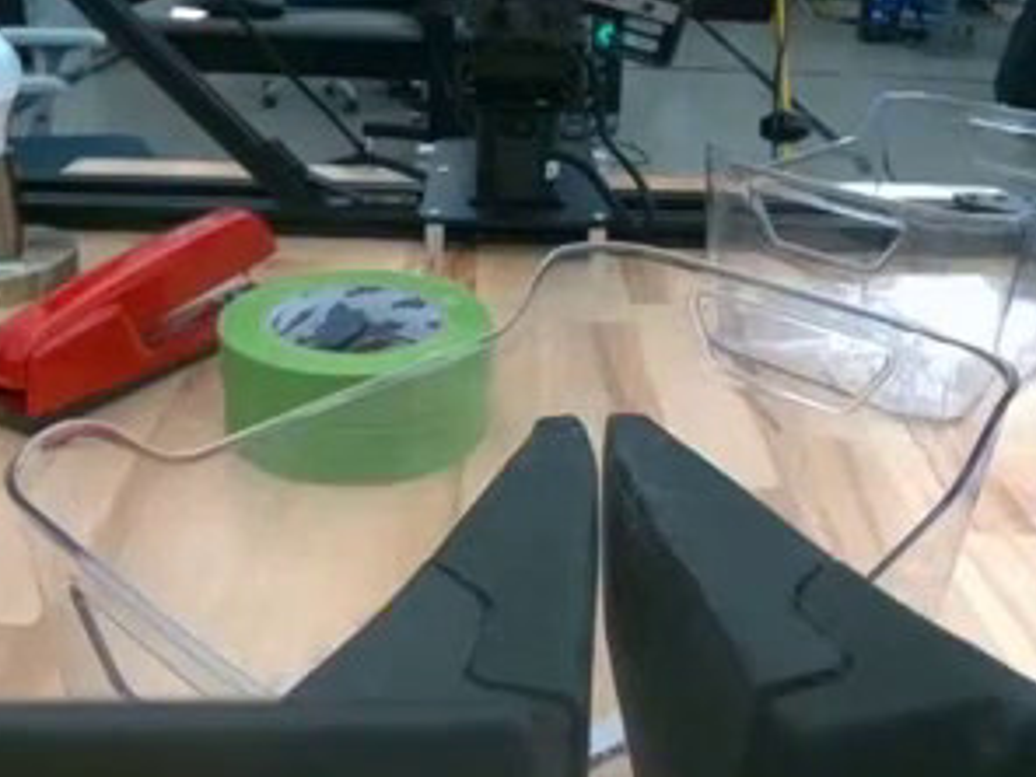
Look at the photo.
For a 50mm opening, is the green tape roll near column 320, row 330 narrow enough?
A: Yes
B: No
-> B
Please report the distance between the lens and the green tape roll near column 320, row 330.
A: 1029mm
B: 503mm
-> B
